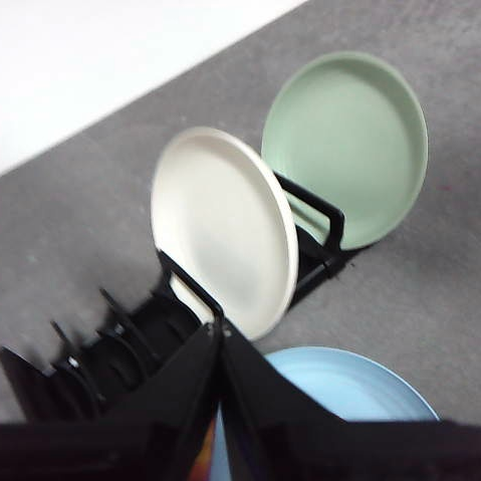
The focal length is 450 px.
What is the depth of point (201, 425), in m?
0.100
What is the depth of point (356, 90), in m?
0.478
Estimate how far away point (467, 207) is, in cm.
51.6
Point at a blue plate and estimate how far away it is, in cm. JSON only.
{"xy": [354, 387], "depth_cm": 39.4}
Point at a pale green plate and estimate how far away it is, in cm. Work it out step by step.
Position in the image: (345, 133)
Endpoints: (304, 186), (412, 91)
Size in pixels = sqrt((412 - 304)^2 + (186 - 91)^2) = 144 px
True size: about 14.5 cm
Distance from the camera = focal length * true size / size in pixels = 450 * 14.5 / 144 = 45.3 cm
